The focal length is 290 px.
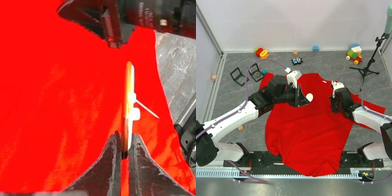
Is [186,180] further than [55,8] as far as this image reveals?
Yes

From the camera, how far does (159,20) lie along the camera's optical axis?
0.866 feet

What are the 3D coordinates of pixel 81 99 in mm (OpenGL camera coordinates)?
(-19, -2, -377)

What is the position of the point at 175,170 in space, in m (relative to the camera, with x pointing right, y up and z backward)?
(0.123, -0.113, -0.444)

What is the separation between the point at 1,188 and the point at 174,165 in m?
0.25

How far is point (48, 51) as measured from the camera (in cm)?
36.2

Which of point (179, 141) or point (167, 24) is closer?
point (167, 24)

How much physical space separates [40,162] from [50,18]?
0.569ft

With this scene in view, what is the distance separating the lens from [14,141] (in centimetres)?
33.0

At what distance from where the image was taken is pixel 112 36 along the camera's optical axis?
1.000 ft

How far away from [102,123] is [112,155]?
27.7cm

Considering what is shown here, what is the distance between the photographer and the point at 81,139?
1.217 ft

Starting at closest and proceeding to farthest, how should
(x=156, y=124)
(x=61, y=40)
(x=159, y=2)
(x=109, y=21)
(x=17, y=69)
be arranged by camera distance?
1. (x=159, y=2)
2. (x=109, y=21)
3. (x=17, y=69)
4. (x=61, y=40)
5. (x=156, y=124)

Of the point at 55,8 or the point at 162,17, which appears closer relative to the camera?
the point at 162,17

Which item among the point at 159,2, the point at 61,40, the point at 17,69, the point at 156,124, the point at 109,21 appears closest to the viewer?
the point at 159,2

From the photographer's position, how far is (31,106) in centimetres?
34.4

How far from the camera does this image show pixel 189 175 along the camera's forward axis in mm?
453

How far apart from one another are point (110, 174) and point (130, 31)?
23.5 centimetres

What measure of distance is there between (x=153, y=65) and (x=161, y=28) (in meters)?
0.17

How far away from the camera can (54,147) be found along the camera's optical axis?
352mm

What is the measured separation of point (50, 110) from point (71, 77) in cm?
5.1

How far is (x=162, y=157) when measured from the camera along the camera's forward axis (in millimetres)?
435

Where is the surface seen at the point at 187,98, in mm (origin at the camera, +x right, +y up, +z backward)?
(154, 0, -487)
